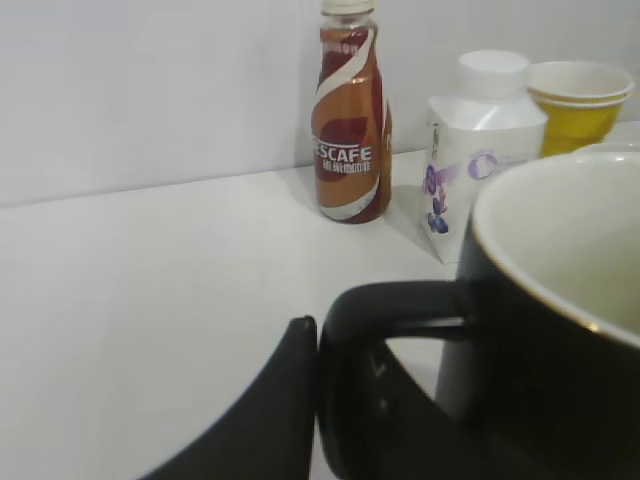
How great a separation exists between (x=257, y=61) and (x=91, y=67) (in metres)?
0.120

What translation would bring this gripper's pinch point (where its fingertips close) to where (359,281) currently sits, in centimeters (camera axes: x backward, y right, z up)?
(-18.4, 2.2, -0.1)

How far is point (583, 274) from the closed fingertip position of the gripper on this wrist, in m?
0.076

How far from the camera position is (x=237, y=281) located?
31.0 cm

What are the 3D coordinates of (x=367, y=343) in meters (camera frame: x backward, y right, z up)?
(-0.095, 0.009, -0.023)

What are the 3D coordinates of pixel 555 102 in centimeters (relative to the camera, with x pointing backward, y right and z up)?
(-32.8, 15.6, 8.0)

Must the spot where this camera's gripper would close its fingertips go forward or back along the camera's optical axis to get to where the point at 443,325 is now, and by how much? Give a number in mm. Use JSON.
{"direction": "back", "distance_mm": 27}

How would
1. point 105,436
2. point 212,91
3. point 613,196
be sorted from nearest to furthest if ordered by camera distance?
point 613,196 → point 105,436 → point 212,91

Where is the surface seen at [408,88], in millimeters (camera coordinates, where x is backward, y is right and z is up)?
(-419, 75, 115)

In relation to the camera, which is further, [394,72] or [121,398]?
[394,72]

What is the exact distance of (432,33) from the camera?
1.301 feet

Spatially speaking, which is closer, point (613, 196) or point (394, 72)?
point (613, 196)

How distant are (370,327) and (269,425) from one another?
2.8 cm

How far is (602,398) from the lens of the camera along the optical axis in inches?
3.10

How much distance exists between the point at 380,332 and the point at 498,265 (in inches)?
0.99

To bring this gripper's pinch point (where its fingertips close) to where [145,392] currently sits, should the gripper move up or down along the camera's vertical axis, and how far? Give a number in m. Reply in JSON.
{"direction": "down", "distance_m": 0.048}

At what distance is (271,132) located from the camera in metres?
0.414

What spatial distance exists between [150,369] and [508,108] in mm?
234

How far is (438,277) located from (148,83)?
0.255 meters

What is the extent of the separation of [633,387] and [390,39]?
36.1 cm

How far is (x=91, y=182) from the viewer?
1.340 ft

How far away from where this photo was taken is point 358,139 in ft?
1.051

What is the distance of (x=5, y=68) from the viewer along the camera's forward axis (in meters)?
0.350

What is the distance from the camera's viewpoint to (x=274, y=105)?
1.319 feet

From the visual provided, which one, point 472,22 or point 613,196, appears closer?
point 613,196

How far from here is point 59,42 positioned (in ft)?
1.141

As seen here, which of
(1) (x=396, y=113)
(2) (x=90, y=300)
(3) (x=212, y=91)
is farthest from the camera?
(1) (x=396, y=113)
